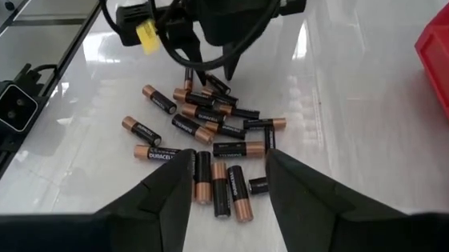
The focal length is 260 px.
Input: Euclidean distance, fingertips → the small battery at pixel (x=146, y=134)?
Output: 0.176 metres
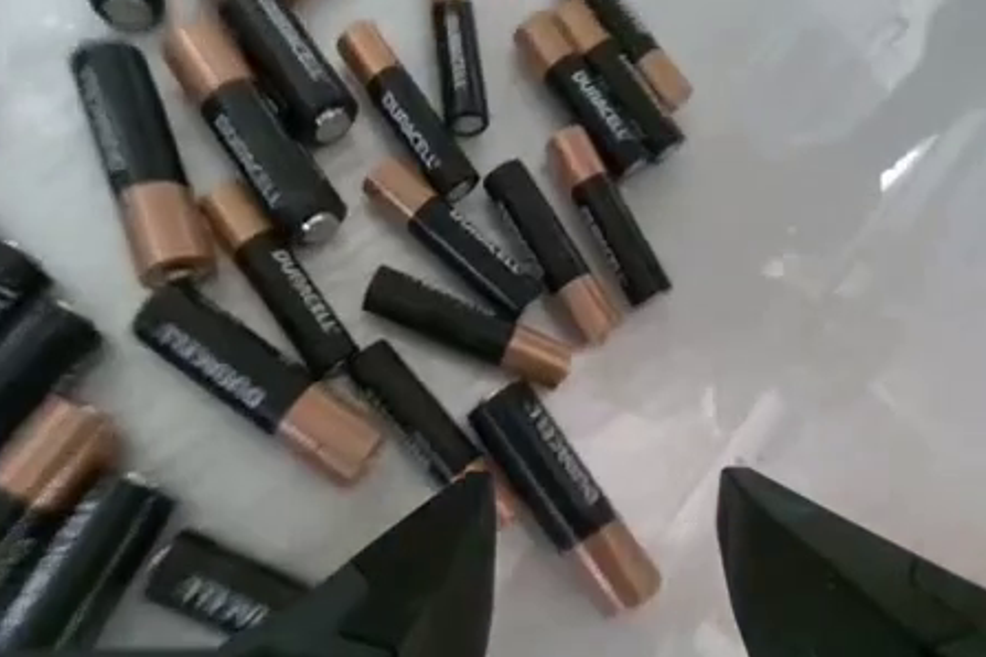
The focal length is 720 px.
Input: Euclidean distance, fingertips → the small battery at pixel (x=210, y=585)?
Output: 0.066 metres
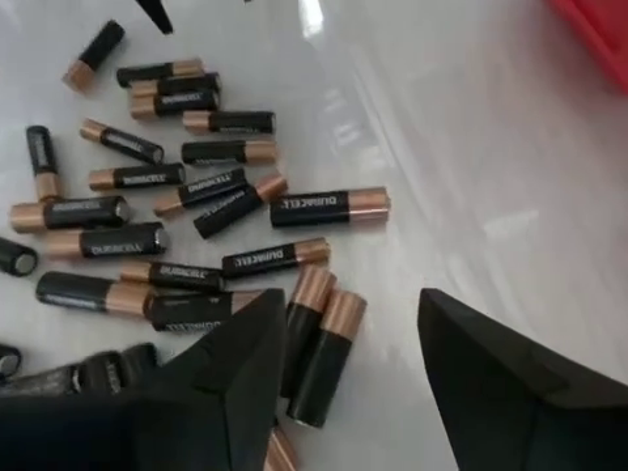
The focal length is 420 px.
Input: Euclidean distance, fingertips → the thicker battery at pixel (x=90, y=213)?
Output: 0.132 metres
